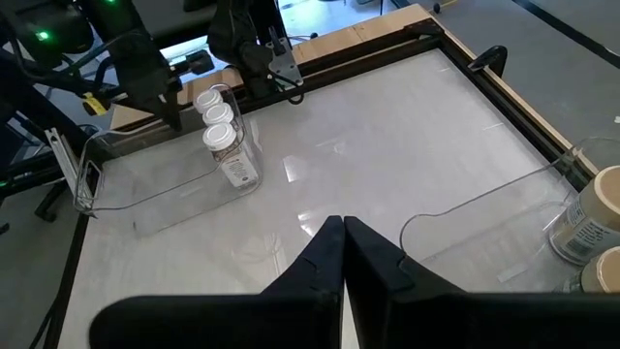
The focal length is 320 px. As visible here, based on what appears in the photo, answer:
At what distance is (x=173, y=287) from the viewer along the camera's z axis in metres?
0.442

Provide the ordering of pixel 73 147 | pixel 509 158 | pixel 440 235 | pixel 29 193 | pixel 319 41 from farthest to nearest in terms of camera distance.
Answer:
1. pixel 29 193
2. pixel 319 41
3. pixel 73 147
4. pixel 509 158
5. pixel 440 235

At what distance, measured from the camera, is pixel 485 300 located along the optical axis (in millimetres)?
35

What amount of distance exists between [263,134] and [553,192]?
45.7cm

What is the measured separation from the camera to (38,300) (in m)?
1.413

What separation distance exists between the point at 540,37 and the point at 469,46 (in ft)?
1.289

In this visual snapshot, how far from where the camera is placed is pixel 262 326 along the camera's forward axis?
1.40 inches

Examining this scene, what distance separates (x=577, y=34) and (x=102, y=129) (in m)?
2.402

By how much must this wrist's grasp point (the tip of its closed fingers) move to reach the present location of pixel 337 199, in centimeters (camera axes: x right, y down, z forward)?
(2.4, 1.7, 36.2)

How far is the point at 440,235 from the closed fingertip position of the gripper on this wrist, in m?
0.340

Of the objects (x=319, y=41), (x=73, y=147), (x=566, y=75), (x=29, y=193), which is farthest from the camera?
(x=29, y=193)

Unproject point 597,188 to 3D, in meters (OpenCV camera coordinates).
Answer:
(0.257, 0.012, 0.283)

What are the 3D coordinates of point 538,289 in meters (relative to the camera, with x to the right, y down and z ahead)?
(0.249, 0.127, 0.347)

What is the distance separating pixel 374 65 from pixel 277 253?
1.396 ft

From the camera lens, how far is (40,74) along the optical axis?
35.7 centimetres

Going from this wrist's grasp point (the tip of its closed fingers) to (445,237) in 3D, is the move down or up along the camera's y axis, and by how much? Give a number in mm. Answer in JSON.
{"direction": "down", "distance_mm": 62}

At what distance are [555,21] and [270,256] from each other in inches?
93.84

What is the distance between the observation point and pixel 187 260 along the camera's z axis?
46.3cm

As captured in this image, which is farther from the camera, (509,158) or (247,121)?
(247,121)

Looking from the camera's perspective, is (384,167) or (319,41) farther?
(319,41)

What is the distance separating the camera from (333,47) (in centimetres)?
70.1

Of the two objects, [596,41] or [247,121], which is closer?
[247,121]

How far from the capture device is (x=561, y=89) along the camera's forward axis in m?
1.590

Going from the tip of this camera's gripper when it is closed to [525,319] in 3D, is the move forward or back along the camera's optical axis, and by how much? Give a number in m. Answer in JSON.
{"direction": "back", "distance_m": 0.074}

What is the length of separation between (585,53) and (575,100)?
38.9 centimetres

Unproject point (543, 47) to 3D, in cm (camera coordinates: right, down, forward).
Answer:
(133.0, -74.4, 180.2)

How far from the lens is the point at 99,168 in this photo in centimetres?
61.8
